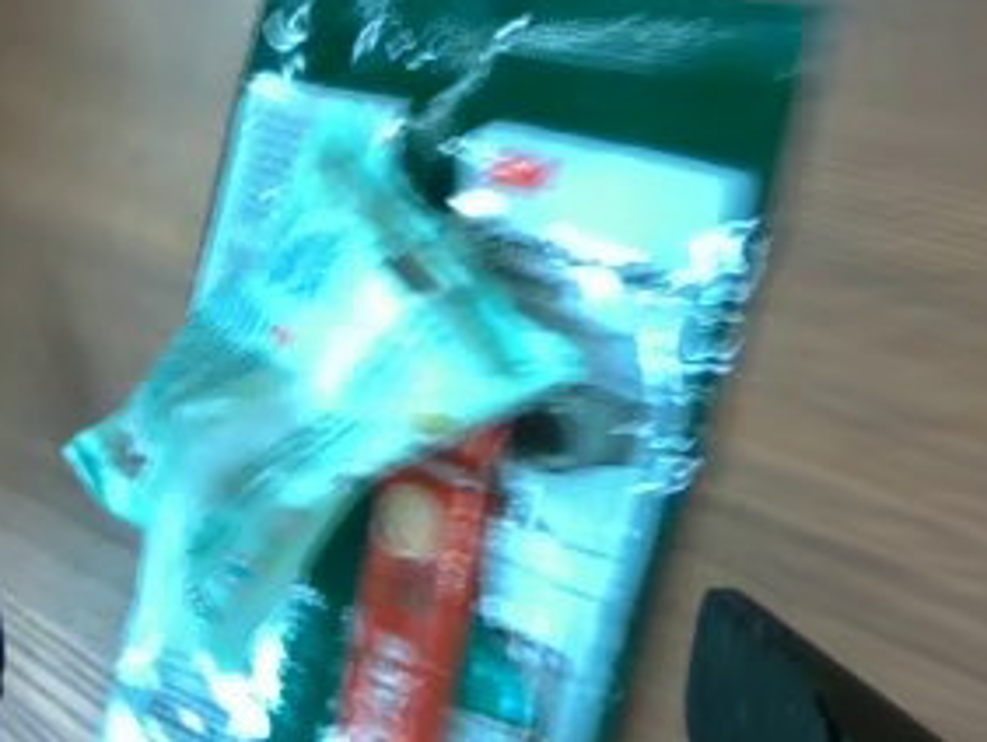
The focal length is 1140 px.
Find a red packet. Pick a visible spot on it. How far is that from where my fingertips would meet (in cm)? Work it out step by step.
Where the fingertips would meet: at (340, 641), depth ≈ 9.5 cm
Red packet: at (435, 495), depth ≈ 25.7 cm
Forward = object depth − fingertip depth = 25.7 − 9.5 = 16.2 cm
Right of the fingertips ≈ 2.1 cm
Down from the fingertips ≈ 2.6 cm
Total distance = √(forward² + right² + down²) = √(16.2² + 2.1² + 2.6²) = 16.5 cm
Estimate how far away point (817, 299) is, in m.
0.232
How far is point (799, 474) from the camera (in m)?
0.233
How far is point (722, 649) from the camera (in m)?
0.087
